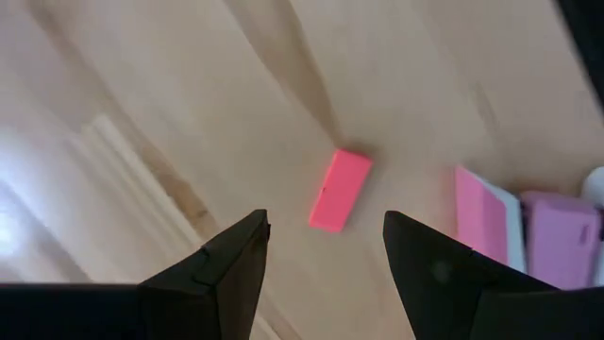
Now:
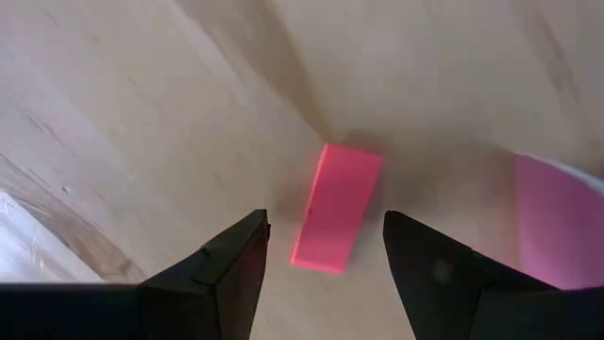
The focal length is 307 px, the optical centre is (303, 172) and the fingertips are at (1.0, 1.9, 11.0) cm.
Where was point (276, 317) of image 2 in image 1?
[291, 260]
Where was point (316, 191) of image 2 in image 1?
[328, 178]
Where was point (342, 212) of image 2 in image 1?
[344, 191]
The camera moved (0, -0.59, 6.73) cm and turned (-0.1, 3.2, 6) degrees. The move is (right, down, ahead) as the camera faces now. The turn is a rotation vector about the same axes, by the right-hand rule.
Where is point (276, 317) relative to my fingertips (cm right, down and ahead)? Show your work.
In image 1: (291, 260)
Lens distortion: small
Corrected for the turn = (291, 260) rotated by (0.1, -3.2, -6) degrees = (283, 261)
Disparity in y = 261 - 317 = -56 px
Pixels from centre = 261 - 172 = 89 px
Depth = (focal length * move down - pixels from centre * move ahead) / disparity = (307 * (-0.59) - 89 * 6.73) / (-56) = (-181.13 - 598.97) / (-56) = -780.1 / (-56) = 13.9 cm
Right of the camera = (x - centre x) * depth / focal length = (276 - 303) * 13.9 / 307 = -1.2 cm
Down from the camera = (y - centre y) * depth / focal length = (317 - 172) * 13.9 / 307 = 6.6 cm
From the fingertips = (right, down, depth) - fingertips = (-1.2, 6.6, 13.9) - (1.0, 1.9, 11.0) = (-2.2, 4.7, 2.9) cm
Between the fingers? no
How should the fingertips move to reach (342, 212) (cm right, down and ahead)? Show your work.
In image 1: (344, 191)
Lens distortion: small
Corrected for the turn = (344, 191) rotated by (0.1, -3.2, -6) degrees = (328, 187)
Disparity in y = 187 - 212 = -25 px
Pixels from centre = 187 - 172 = 15 px
Depth = (focal length * move down - pixels from centre * move ahead) / disparity = (307 * (-0.59) - 15 * 6.73) / (-25) = (-181.13 - 100.95) / (-25) = -282.08 / (-25) = 11.3 cm
Right of the camera = (x - centre x) * depth / focal length = (342 - 303) * 11.3 / 307 = 1.4 cm
Down from the camera = (y - centre y) * depth / focal length = (212 - 172) * 11.3 / 307 = 1.5 cm
From the fingertips = (right, down, depth) - fingertips = (1.4, 1.5, 11.3) - (1.0, 1.9, 11.0) = (0.4, -0.4, 0.3) cm
Between the fingers? yes
